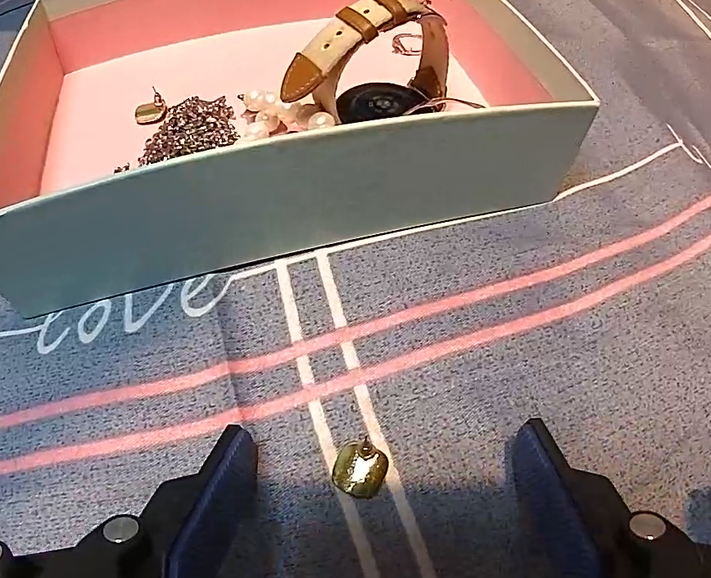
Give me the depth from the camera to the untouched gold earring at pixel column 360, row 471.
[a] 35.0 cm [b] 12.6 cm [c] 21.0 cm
[b]
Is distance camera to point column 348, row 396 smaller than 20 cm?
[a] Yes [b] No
[a]
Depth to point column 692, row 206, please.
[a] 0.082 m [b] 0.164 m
[b]
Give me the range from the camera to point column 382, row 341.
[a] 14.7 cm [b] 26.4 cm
[a]
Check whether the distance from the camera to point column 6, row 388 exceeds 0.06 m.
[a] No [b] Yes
[b]
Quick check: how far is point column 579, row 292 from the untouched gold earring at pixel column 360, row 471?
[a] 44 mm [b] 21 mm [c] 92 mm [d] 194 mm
[c]
